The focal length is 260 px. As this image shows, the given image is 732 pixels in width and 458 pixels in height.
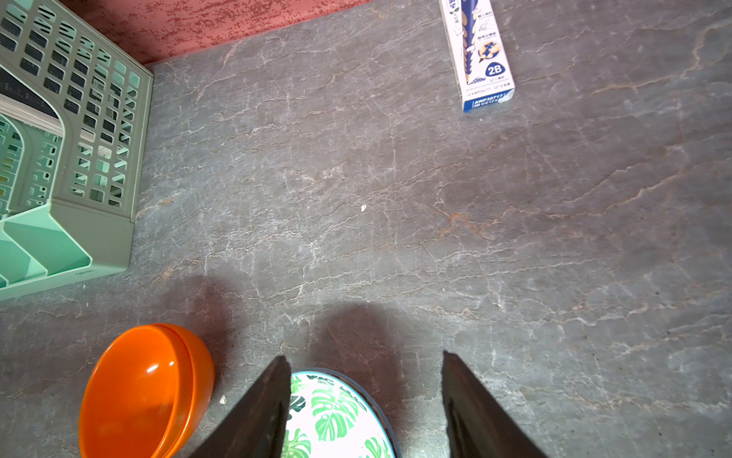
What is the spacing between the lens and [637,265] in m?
0.203

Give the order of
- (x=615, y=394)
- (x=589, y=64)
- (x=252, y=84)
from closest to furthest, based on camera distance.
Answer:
(x=615, y=394)
(x=589, y=64)
(x=252, y=84)

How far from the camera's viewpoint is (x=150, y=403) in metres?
0.262

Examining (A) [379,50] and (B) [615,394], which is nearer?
(B) [615,394]

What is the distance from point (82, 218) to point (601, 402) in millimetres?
556

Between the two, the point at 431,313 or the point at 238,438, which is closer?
the point at 238,438

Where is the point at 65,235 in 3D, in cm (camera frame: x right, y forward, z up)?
(-41.7, 36.0, -1.5)

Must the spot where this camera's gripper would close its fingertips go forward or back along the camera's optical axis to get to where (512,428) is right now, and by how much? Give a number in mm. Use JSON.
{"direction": "back", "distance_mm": 33}

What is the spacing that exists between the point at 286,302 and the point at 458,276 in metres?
0.180

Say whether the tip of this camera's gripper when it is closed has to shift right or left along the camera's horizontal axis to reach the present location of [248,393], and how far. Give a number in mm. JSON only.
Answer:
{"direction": "left", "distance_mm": 34}

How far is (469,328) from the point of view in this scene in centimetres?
22.5

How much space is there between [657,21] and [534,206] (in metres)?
0.206

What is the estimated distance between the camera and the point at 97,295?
0.361m

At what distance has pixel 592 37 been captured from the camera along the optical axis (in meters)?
0.257

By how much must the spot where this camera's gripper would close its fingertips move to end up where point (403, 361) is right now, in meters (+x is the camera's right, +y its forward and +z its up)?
(0.038, 0.138, -0.065)

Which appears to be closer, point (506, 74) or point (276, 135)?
point (506, 74)

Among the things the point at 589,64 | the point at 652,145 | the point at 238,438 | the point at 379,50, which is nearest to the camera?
the point at 238,438

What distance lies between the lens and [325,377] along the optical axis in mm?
183

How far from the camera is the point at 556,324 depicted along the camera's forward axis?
20.9cm

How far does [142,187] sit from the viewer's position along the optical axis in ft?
1.283

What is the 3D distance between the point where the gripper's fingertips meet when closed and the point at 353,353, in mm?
165

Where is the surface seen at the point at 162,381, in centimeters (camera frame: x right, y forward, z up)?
(-20.6, 26.6, -15.2)

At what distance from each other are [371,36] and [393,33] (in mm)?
30

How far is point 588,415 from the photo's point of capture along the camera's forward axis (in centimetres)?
19.0

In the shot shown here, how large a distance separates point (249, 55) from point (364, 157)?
26.7 centimetres

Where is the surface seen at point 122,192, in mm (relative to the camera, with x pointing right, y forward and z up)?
(-346, 371, 43)

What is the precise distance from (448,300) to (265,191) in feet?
0.800
